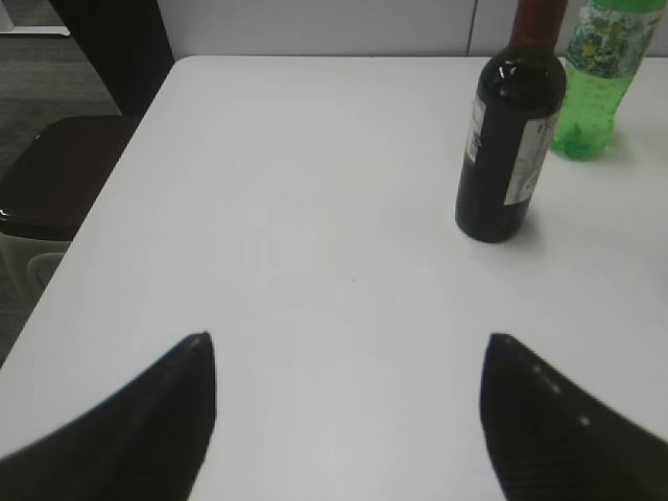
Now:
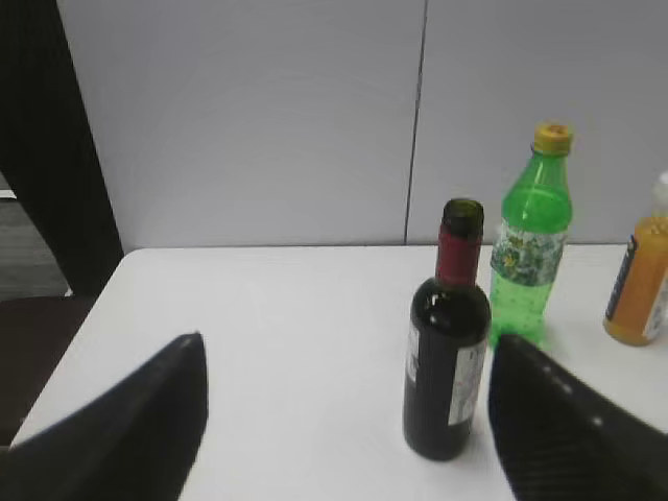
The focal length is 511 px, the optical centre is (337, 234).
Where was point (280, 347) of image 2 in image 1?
[335, 145]
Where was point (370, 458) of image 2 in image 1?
[422, 239]
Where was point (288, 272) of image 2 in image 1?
[343, 78]
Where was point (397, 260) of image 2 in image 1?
[459, 67]
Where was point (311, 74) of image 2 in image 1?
out of view
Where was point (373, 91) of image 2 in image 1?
out of view
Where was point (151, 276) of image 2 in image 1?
[205, 79]
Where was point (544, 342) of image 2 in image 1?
[611, 147]
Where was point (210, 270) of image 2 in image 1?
[263, 75]
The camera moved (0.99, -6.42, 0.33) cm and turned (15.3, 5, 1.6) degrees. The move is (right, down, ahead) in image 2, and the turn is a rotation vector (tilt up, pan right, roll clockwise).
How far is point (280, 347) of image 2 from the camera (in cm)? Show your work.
Match in image 1: (335, 145)
Lens distortion: small
With the camera's turn undone = (335, 145) rotated by (-15.3, -5, -1.6) degrees = (290, 283)
Disparity in y = 283 - 347 = -64 px
Pixels from centre = 283 - 234 = 49 px
Depth = (focal length * move down - pixels from centre * move ahead) / disparity = (511 * (-6.42) - 49 * 0.33) / (-64) = (-3280.62 - 16.17) / (-64) = -3296.79 / (-64) = 51.5 cm
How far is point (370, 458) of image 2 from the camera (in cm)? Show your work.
Match in image 1: (422, 239)
Lens distortion: small
With the camera's turn undone = (422, 239) rotated by (-15.3, -5, -1.6) degrees = (381, 377)
Disparity in y = 377 - 458 = -81 px
Pixels from centre = 377 - 234 = 143 px
Depth = (focal length * move down - pixels from centre * move ahead) / disparity = (511 * (-6.42) - 143 * 0.33) / (-81) = (-3280.62 - 47.19) / (-81) = -3327.81 / (-81) = 41.1 cm
